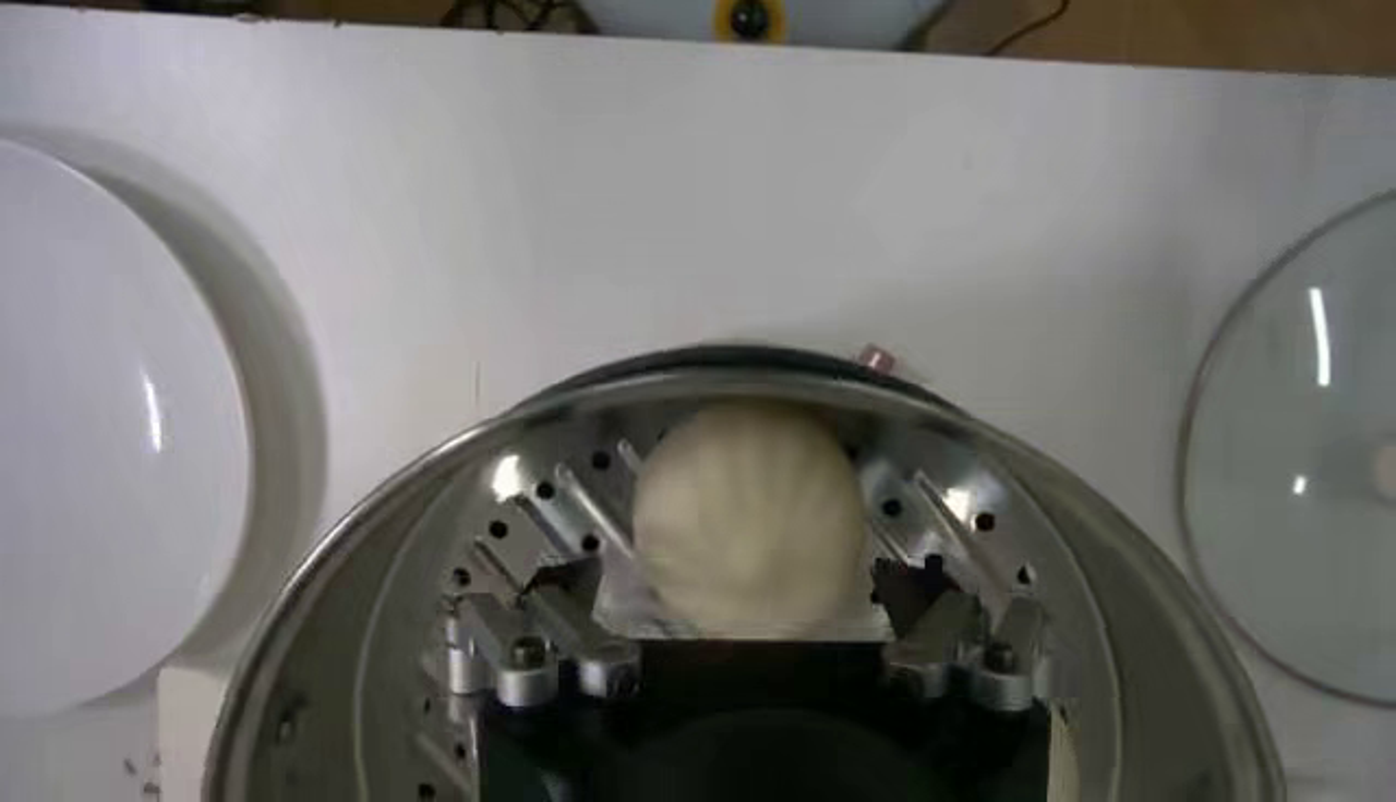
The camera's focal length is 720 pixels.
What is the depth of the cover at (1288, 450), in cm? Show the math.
Physical span ≈ 23.3 cm
Endpoints: (1288, 253), (1288, 670)
Span in the image = 670 - 253 = 417 px
Depth = focal length × physical span / span in the image = 720 × 23.3 / 417 = 40.2 cm
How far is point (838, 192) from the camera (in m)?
0.38
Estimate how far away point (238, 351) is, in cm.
40.0
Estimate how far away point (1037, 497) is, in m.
0.24
